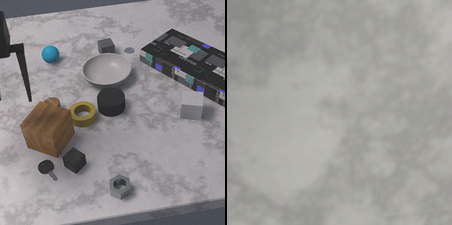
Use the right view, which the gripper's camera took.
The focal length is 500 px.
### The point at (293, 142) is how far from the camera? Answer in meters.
0.184 m

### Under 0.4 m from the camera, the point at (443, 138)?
yes

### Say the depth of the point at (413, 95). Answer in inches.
7.4 in

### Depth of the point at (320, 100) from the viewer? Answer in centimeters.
18.0 cm

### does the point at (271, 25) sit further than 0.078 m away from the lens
yes

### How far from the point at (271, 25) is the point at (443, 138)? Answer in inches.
3.1 in

